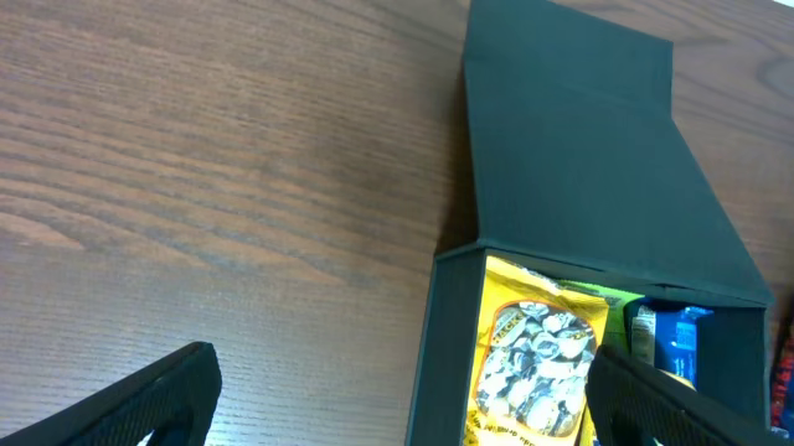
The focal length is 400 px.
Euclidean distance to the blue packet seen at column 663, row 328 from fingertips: 259 millimeters
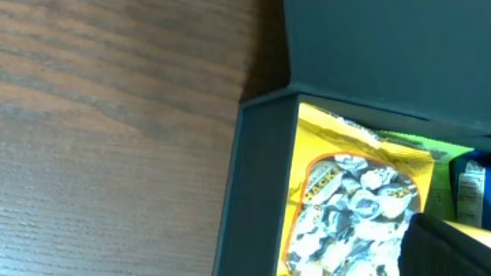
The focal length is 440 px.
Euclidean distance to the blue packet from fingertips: 260 millimeters
